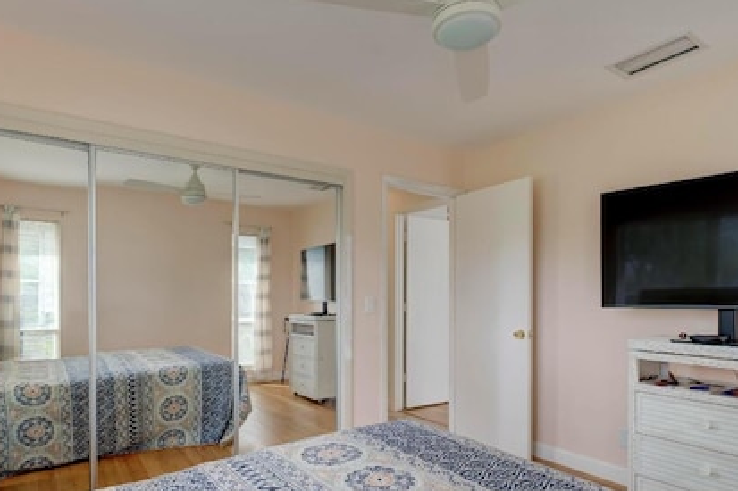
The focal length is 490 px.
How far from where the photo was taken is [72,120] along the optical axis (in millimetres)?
2347

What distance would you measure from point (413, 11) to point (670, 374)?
7.22 ft

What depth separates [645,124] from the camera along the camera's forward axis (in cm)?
283

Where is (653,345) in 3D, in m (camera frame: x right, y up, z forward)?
(1.34, -0.48, 2.27)

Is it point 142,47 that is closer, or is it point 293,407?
point 142,47

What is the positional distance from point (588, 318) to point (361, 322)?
1.43m

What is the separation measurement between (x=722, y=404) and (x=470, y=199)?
204 cm

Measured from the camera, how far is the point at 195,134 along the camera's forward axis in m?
2.70

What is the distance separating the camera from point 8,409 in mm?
2248

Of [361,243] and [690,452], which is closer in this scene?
[690,452]

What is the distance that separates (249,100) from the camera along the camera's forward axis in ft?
9.51

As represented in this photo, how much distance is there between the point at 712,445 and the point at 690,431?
3.6 inches

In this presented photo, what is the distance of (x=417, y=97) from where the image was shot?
2885 millimetres

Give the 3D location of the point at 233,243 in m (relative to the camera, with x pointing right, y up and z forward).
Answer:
(-0.79, 0.00, 2.87)

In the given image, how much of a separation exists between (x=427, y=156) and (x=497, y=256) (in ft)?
3.07

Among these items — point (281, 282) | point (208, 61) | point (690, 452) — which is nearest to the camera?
point (690, 452)

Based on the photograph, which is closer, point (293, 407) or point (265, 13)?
point (265, 13)

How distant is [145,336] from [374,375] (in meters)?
1.45

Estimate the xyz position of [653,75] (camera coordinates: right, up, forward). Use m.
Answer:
(1.47, 0.86, 2.62)

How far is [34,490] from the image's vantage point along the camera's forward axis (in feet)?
7.65

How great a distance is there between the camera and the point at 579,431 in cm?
297

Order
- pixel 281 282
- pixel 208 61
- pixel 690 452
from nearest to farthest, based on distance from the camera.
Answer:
pixel 690 452 → pixel 208 61 → pixel 281 282

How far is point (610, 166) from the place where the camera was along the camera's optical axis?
297cm
